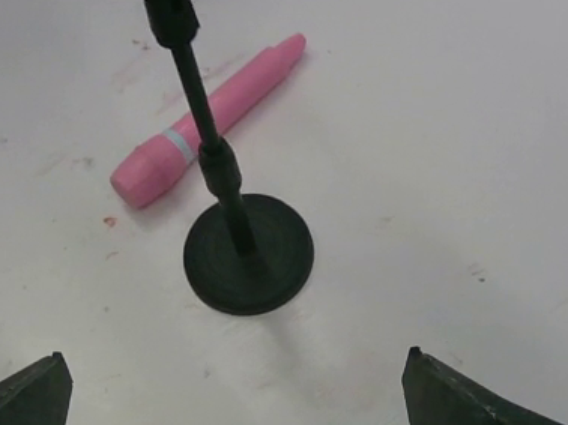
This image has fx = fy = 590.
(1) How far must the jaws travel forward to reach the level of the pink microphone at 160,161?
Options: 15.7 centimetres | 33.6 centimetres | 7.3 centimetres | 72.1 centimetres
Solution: 33.6 centimetres
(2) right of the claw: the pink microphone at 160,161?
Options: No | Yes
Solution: No
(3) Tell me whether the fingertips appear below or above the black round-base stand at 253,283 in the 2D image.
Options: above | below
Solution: below
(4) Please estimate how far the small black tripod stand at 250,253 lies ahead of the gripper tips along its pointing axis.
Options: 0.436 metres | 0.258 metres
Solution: 0.258 metres
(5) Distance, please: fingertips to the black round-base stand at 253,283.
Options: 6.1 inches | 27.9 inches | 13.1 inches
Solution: 13.1 inches
